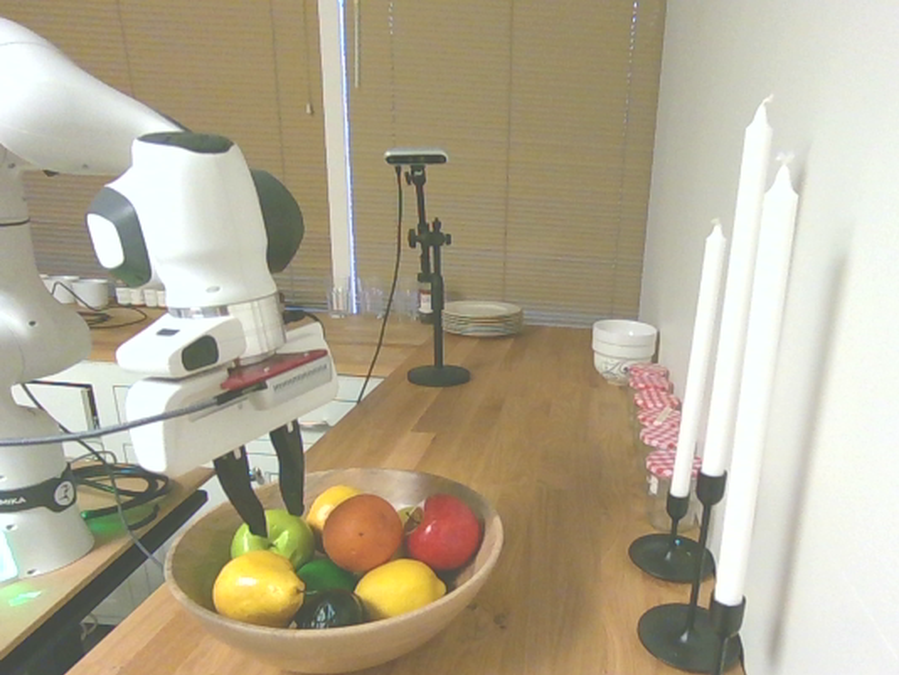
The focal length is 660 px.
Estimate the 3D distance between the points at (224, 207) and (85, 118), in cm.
27.8
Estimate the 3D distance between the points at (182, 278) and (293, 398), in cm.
14.8
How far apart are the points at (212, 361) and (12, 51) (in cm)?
41.3
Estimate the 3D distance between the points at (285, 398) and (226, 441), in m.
0.071
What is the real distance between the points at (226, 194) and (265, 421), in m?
0.198
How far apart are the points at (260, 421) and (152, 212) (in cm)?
18.9
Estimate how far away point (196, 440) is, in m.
0.536
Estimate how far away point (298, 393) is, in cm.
62.9
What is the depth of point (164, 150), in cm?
49.2
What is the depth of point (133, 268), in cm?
54.0
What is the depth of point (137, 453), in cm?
51.5
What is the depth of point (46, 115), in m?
0.635
